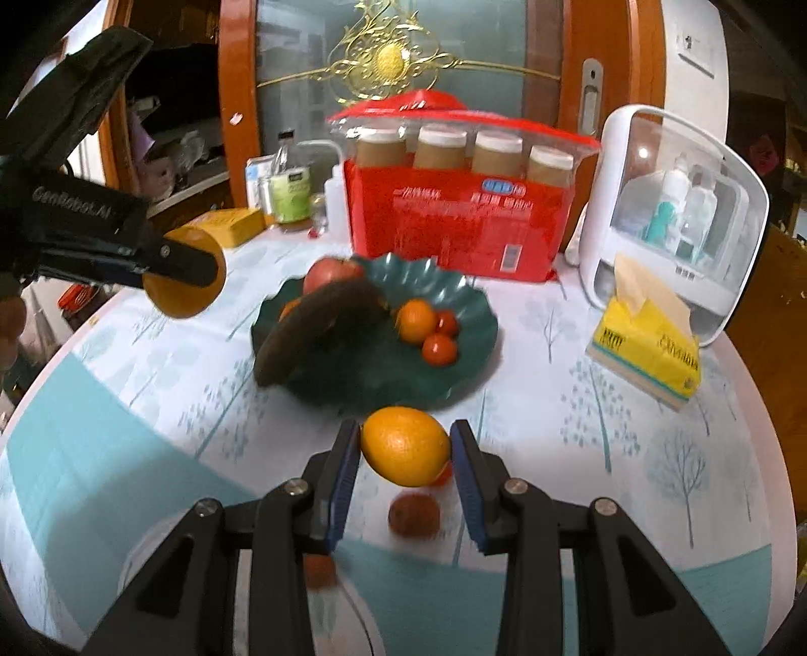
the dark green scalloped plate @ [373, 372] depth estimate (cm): 26.9
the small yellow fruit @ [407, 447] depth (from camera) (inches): 4.2
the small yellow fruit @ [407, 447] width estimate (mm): 35
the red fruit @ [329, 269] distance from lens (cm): 29.6
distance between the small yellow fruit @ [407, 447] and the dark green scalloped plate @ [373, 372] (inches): 6.5
